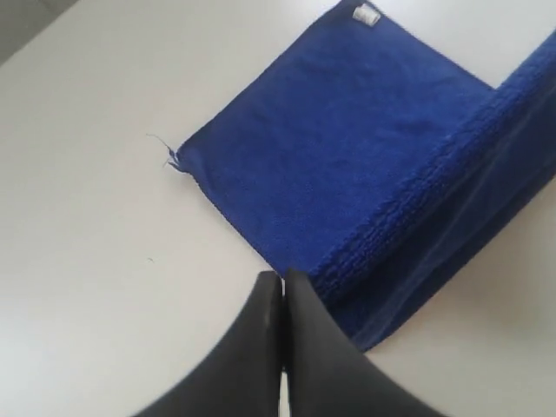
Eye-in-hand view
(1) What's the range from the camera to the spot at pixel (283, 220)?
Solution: 42.2 cm
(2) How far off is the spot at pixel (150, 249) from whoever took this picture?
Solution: 44.5 cm
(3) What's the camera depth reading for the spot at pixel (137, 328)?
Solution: 41.3 cm
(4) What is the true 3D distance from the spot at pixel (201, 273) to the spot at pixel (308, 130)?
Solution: 18.6 cm
